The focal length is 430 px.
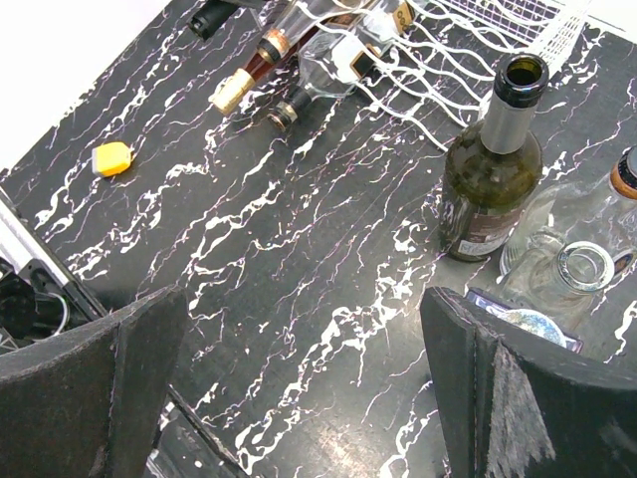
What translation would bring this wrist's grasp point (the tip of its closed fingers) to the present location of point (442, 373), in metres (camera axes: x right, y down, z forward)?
(0.041, 0.020, -0.026)

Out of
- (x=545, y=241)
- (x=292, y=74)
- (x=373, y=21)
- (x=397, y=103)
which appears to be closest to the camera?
(x=545, y=241)

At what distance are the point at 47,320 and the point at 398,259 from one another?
444 mm

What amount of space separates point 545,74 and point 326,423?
0.406 meters

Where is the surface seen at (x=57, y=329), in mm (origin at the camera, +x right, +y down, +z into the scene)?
(-338, 117, 561)

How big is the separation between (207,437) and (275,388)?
9.9cm

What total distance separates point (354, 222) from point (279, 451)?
283mm

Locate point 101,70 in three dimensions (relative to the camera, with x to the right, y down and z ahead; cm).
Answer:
(-36.3, -28.2, 72.5)

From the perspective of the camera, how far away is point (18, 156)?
0.711m

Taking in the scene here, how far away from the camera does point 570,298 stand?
0.255 metres

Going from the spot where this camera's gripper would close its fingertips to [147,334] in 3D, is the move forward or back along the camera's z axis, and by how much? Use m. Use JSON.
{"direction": "back", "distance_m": 0.034}

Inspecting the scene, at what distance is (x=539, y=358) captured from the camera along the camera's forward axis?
0.080m

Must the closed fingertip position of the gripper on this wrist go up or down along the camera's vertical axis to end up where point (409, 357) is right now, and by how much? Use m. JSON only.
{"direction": "down", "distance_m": 0.114}

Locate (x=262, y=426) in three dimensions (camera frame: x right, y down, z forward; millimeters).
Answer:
(-65, 217, 497)

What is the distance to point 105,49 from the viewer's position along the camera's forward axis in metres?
0.733

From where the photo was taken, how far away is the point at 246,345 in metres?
0.530

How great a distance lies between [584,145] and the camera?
0.507 metres

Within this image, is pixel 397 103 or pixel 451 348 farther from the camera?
pixel 397 103

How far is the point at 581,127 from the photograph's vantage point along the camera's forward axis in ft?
1.686

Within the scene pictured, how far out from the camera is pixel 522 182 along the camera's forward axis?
319 millimetres

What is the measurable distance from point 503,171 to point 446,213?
10.5 cm

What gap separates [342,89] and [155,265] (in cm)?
34.3

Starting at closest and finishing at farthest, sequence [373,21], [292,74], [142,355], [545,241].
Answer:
[142,355], [545,241], [373,21], [292,74]

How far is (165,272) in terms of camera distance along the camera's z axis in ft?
1.921

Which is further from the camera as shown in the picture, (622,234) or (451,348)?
(622,234)

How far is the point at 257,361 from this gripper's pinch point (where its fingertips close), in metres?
0.399
